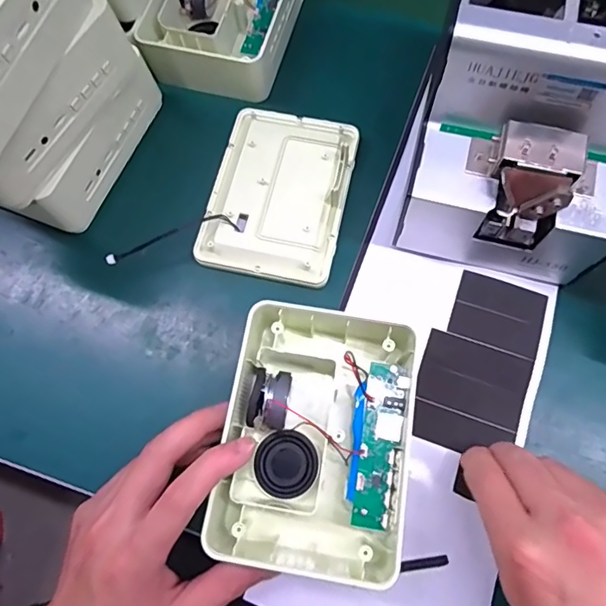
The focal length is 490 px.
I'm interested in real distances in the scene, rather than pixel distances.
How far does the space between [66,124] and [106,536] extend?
247mm

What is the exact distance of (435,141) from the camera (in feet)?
0.967

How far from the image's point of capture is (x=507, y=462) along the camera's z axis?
10.69 inches

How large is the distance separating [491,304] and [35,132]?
315mm

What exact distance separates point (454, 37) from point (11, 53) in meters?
0.229

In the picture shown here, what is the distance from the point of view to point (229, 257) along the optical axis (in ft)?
1.174

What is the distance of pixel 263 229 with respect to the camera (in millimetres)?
357

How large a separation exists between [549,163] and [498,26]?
0.251ft

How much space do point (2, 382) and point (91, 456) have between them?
8.6 cm

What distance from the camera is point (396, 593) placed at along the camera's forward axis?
0.994 feet

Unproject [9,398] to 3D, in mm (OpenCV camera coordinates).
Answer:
(-199, 64, 347)

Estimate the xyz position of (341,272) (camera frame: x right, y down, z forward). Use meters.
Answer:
(0.029, -0.023, 0.360)

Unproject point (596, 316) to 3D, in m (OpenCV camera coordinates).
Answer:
(0.208, 0.009, 0.346)

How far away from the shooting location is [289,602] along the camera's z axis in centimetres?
30.7

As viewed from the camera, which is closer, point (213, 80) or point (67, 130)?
point (67, 130)

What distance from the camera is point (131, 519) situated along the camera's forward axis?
27.4 centimetres

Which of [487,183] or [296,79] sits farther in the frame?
[296,79]

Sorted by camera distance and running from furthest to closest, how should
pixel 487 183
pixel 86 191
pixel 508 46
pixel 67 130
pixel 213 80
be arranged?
1. pixel 213 80
2. pixel 86 191
3. pixel 67 130
4. pixel 487 183
5. pixel 508 46

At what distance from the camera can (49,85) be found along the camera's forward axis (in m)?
0.287

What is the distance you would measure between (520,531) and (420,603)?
9.9 cm

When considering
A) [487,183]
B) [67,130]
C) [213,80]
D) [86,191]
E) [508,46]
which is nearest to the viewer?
[508,46]

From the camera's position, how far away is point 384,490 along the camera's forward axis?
29.0cm
